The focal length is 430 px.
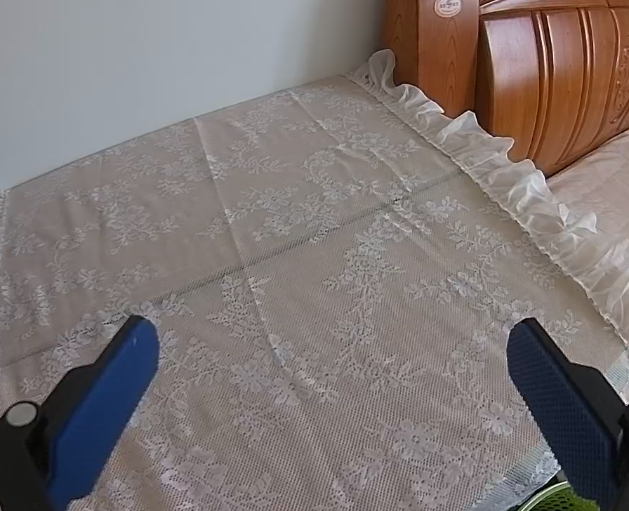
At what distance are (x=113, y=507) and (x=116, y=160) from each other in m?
0.437

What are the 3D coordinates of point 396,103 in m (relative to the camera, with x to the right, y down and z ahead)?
(0.120, -0.222, 0.600)

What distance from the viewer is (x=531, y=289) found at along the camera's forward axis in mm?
401

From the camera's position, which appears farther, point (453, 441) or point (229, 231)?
point (229, 231)

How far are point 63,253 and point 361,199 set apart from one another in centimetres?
34.6

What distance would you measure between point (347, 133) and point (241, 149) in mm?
143

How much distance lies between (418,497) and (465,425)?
72 millimetres

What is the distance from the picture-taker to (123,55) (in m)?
0.487

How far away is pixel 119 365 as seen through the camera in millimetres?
92

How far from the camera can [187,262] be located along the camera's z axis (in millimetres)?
426

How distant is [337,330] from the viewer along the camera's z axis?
38.1 centimetres

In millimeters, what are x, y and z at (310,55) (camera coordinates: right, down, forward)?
(-8, -309, 622)

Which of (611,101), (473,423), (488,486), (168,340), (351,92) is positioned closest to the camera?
(488,486)

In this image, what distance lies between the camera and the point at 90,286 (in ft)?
1.324

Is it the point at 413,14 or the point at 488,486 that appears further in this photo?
the point at 413,14

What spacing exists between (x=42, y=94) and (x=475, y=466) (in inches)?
25.01

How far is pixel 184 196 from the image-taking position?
19.19 inches

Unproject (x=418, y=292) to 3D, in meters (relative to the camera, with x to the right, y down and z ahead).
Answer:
(0.098, 0.036, 0.406)

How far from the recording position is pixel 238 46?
1.833 feet

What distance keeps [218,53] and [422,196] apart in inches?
13.60

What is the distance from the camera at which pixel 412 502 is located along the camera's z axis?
28.4 centimetres

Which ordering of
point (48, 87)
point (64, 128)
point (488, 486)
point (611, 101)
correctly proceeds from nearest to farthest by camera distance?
point (488, 486) < point (48, 87) < point (64, 128) < point (611, 101)
